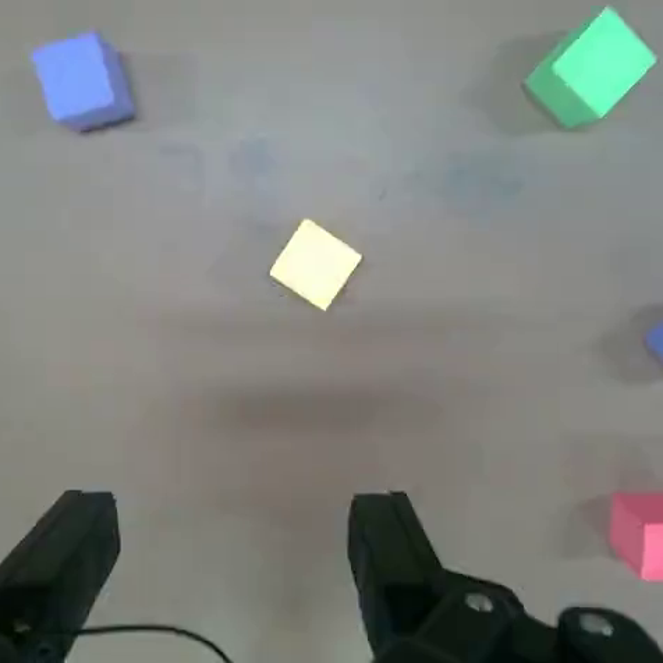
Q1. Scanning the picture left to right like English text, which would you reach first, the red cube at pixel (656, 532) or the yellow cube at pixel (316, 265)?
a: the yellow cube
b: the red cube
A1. a

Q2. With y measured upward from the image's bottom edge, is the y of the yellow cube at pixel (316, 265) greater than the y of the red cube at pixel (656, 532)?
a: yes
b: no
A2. a

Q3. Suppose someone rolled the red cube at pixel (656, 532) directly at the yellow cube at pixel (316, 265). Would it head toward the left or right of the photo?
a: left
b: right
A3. a

